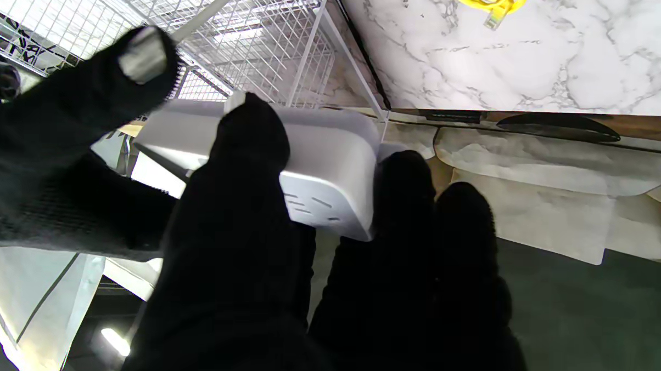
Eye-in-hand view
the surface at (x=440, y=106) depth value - 49.2 cm
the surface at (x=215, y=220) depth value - 6.7 cm
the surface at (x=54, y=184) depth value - 11.4 cm
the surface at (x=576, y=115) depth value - 68.5 cm
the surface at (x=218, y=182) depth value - 7.2 cm
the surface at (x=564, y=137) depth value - 68.1 cm
